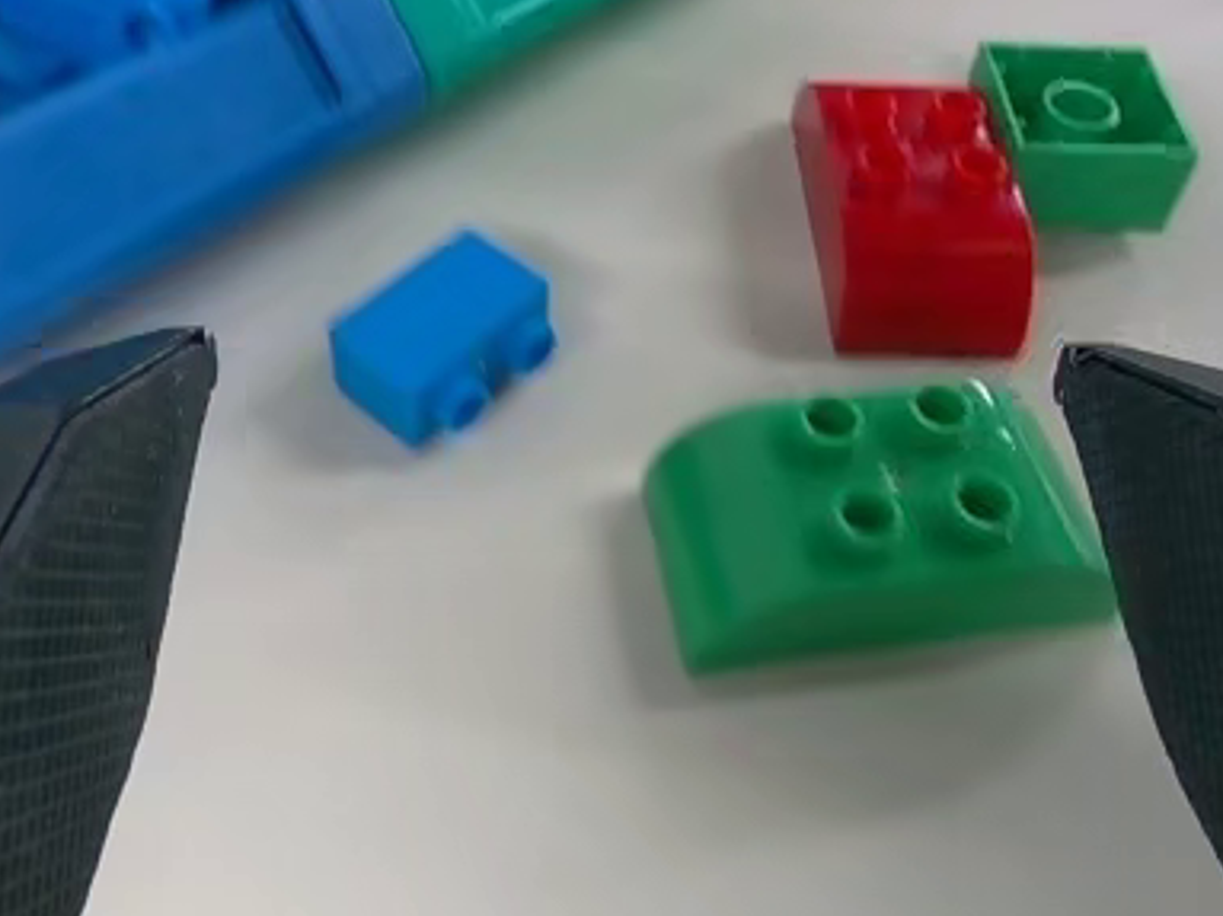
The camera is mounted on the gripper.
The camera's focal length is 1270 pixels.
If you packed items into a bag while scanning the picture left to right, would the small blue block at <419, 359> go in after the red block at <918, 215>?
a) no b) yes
a) no

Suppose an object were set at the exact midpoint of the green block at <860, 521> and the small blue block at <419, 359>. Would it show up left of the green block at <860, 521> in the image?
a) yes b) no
a) yes

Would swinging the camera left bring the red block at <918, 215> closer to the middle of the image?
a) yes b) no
b) no

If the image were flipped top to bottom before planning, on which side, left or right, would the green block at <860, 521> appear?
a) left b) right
b) right

